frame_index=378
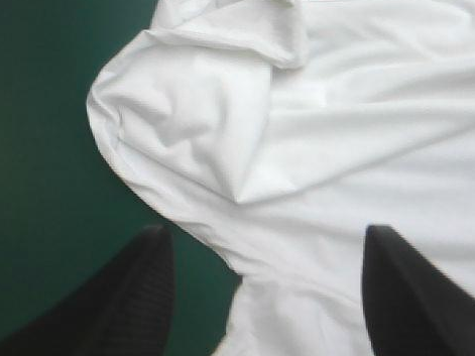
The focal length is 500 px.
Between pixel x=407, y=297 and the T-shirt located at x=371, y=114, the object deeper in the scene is the T-shirt located at x=371, y=114.
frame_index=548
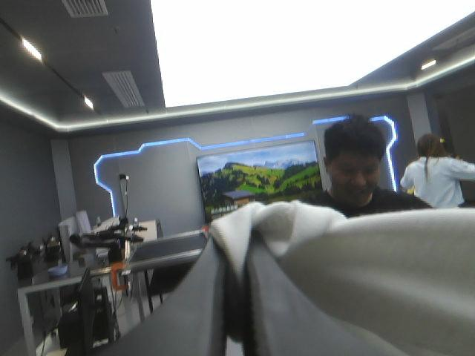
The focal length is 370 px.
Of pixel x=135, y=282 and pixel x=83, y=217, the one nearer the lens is pixel x=135, y=282.
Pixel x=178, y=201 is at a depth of 532.6 centimetres.
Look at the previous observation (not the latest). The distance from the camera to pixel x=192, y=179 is 37.5 centimetres.
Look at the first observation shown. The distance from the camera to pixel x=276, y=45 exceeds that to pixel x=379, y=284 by 28.0 centimetres.
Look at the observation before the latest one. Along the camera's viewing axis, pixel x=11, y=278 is 37.7 centimetres out.
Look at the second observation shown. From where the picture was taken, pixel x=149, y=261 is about 258.9 centimetres away.
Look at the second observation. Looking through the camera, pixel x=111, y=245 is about 287.5 centimetres away.
